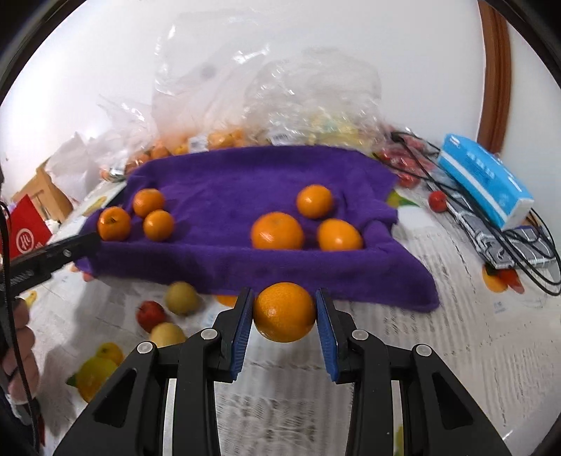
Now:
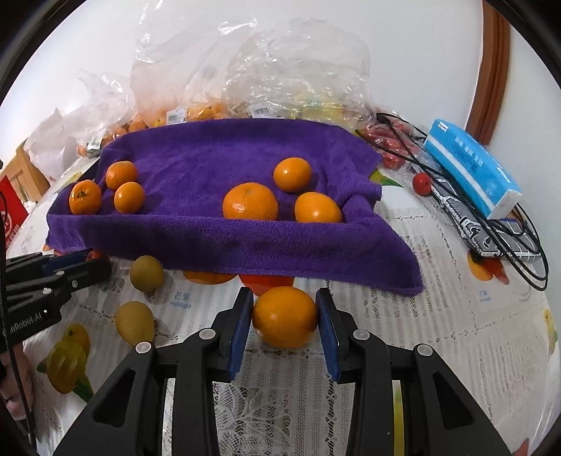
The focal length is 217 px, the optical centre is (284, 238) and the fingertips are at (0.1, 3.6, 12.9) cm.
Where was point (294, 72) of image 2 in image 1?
[309, 98]
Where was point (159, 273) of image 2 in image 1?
[193, 297]
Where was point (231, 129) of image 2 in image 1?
[254, 157]
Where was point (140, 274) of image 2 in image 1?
[174, 298]
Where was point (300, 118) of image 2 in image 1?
[318, 144]
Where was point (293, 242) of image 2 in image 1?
[319, 268]
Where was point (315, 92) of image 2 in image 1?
[330, 117]
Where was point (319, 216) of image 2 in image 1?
[342, 243]
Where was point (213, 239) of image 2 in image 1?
[244, 267]
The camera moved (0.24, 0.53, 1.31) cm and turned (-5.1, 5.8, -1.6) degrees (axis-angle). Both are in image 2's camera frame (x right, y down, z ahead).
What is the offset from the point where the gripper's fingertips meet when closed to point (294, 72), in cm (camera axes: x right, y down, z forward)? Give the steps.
Match in image 1: (309, 98)
Lens distortion: too large to triangulate
Depth ≈ 21.6 cm
Right of the camera ≈ 1.3 cm
Down from the camera ≈ -21.2 cm
From the fingertips = (right, down, depth) - fingertips = (1.3, -21.2, 21.6) - (0.1, 3.6, 12.9) = (1.2, -24.8, 8.7) cm
Between the fingers? no
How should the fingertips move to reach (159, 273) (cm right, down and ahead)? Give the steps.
Match in image 1: (193, 297)
Lens distortion: too large to triangulate
Depth ≈ 12.7 cm
Right of the camera ≈ -8.4 cm
Down from the camera ≈ 2.3 cm
From the fingertips = (right, down, depth) - fingertips = (-8.4, 2.3, 12.7) - (0.1, 3.6, 12.9) = (-8.5, -1.3, -0.2) cm
Between the fingers? no
